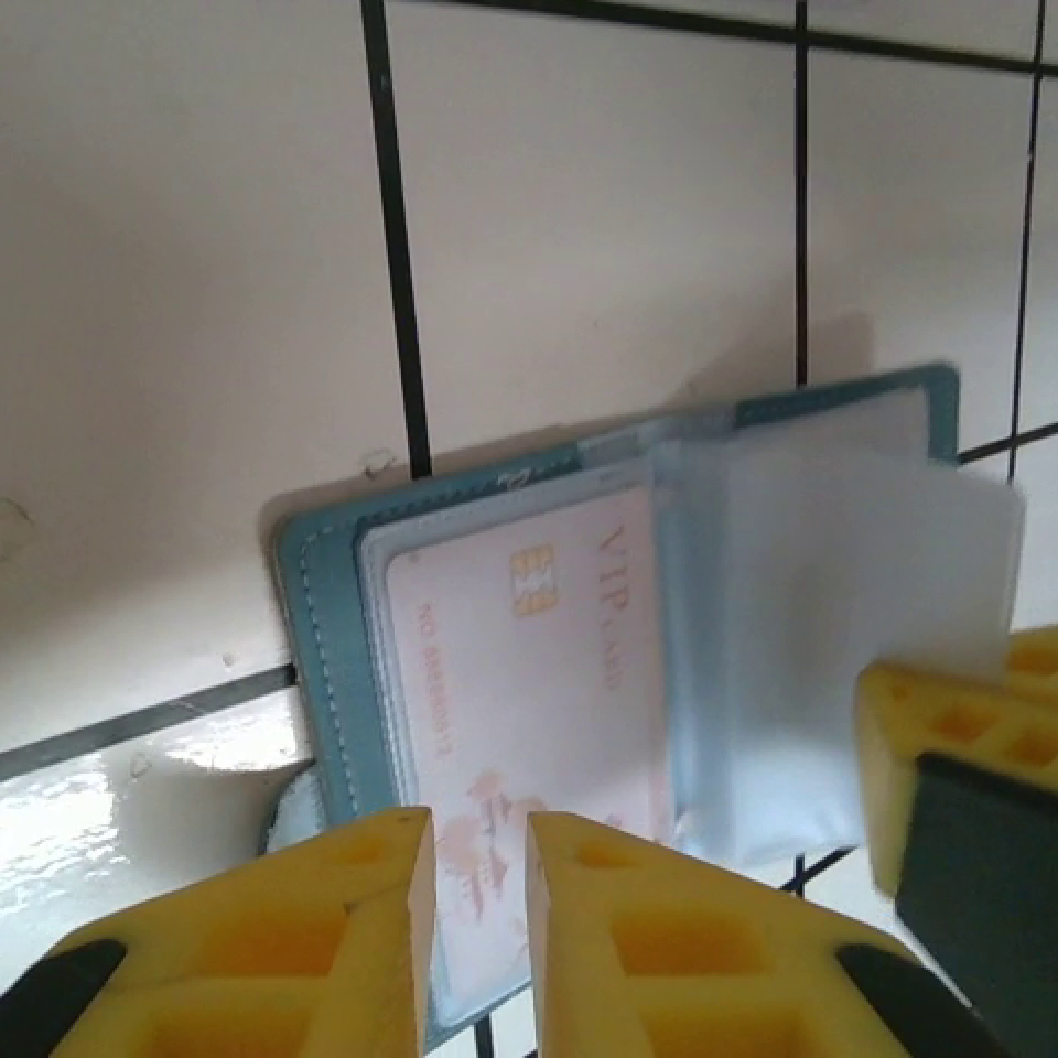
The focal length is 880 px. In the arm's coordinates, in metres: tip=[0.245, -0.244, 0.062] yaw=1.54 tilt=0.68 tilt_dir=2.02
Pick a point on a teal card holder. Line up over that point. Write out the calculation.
Teal card holder: at (329, 640)
Spot straight below the gripper: (281, 708)
Gap right in the image: about 0.007 m
Gap up in the image: about 0.011 m
Image right, in the arm's axes = (cos(yaw), sin(yaw)) = (cos(1.54), sin(1.54)) = (0.031, 1.000)
Image up, in the arm's axes = (-sin(yaw), cos(yaw)) = (-1.000, 0.031)
Move = gap right * image right + gap up * image up = 0.007 * (0.031, 1.000) + 0.011 * (-1.000, 0.031) = (-0.011, 0.007) m
Goal = tip + move = (0.245, -0.244) + (-0.011, 0.007) = (0.234, -0.237) m
Distance to move = sqrt((-0.011)^2 + 0.007^2) = 0.013 m
Lined up already (within 0.02 m)? 0.013 < 0.02, so yes
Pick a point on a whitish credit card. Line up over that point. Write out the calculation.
Whitish credit card: at (527, 664)
Spot straight below the gripper: (281, 708)
Gap right in the image: about 0.043 m
Gap up in the image: about 0.001 m
Image right, in the arm's axes = (cos(yaw), sin(yaw)) = (cos(1.54), sin(1.54)) = (0.031, 1.000)
Image up, in the arm's axes = (-sin(yaw), cos(yaw)) = (-1.000, 0.031)
Move = gap right * image right + gap up * image up = 0.043 * (0.031, 1.000) + 0.001 * (-1.000, 0.031) = (0.000, 0.043) m
Goal = tip + move = (0.245, -0.244) + (0.000, 0.043) = (0.245, -0.201) m
Distance to move = sqrt(0.000^2 + 0.043^2) = 0.043 m
Lined up already (within 0.02 m)? 0.043 >= 0.02, so no
